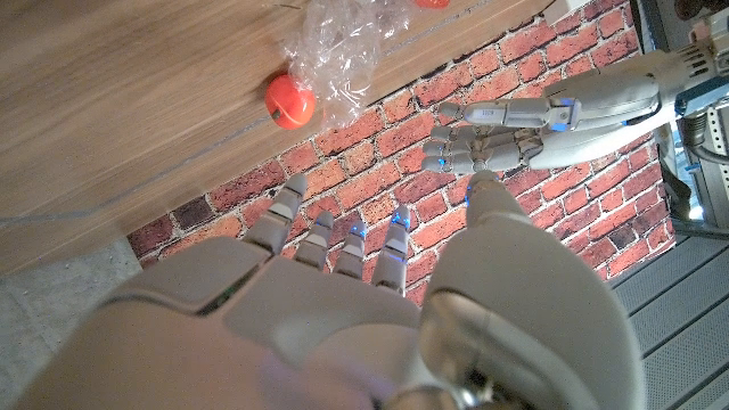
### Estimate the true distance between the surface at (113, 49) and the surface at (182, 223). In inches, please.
22.5

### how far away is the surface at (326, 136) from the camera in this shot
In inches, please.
26.1

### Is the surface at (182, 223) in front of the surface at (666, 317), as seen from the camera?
yes

